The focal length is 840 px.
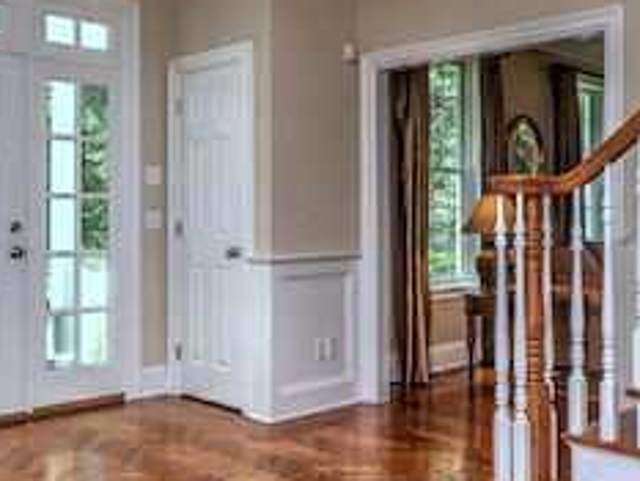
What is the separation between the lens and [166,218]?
195 inches

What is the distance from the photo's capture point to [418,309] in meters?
5.34

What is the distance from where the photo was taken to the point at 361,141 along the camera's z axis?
4.86 metres

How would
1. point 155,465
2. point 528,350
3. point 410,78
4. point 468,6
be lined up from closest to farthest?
point 528,350 < point 155,465 < point 468,6 < point 410,78

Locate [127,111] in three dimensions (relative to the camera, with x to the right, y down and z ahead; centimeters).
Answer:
(-110, -74, 476)

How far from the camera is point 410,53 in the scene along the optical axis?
458 centimetres

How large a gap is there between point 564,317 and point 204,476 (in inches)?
96.7

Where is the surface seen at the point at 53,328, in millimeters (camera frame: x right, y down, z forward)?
(-1430, 465, 4501)

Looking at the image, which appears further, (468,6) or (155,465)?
(468,6)

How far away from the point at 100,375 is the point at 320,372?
123cm

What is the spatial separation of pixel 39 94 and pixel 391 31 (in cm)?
194

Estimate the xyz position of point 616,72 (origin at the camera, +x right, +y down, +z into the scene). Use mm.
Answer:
(1323, -754, 3776)

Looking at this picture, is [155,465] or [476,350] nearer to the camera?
[155,465]

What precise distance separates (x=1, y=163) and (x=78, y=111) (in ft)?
1.77

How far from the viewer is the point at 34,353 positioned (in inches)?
174

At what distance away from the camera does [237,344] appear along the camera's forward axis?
460cm

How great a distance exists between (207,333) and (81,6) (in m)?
1.95

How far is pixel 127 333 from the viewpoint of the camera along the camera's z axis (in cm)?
481

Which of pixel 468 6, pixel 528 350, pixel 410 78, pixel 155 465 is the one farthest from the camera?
pixel 410 78

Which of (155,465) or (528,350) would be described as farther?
(155,465)

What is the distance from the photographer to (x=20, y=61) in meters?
4.29

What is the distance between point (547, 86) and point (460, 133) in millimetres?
1030

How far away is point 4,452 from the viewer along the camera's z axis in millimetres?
3774
